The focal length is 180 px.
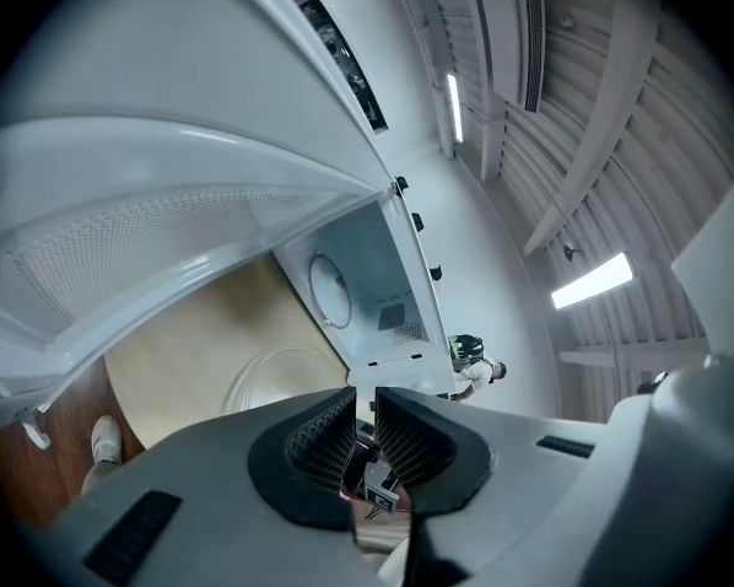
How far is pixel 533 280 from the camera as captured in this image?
2.342m

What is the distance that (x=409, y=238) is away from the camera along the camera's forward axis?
266mm

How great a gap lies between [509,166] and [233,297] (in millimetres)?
4028

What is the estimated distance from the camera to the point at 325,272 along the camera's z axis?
0.432 meters

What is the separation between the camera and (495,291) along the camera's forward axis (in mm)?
2648

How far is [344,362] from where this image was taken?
0.459m

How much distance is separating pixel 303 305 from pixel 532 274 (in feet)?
11.166

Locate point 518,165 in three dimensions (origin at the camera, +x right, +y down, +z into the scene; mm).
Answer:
(2390, -2048, 2105)

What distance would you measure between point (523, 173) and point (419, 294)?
350.6 centimetres

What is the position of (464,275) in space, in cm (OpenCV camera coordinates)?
(163.8, -30.4, 290.9)

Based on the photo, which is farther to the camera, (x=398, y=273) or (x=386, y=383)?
(x=398, y=273)

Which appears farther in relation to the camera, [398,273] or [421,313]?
[398,273]

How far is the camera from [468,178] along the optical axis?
10.580ft

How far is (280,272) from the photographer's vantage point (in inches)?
13.69

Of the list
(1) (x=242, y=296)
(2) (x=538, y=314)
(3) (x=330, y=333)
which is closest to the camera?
(1) (x=242, y=296)

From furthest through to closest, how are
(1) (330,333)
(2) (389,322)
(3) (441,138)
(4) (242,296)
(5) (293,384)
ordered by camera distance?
1. (3) (441,138)
2. (2) (389,322)
3. (1) (330,333)
4. (5) (293,384)
5. (4) (242,296)

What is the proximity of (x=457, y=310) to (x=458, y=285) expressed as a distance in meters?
0.415

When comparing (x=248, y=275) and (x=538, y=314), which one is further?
(x=538, y=314)

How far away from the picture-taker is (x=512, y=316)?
245.5 centimetres

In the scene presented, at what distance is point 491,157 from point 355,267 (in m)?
3.725

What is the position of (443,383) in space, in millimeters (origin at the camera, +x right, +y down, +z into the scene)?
(170, 200, 370)

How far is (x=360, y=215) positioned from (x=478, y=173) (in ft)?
13.294

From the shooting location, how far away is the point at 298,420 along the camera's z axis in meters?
0.060
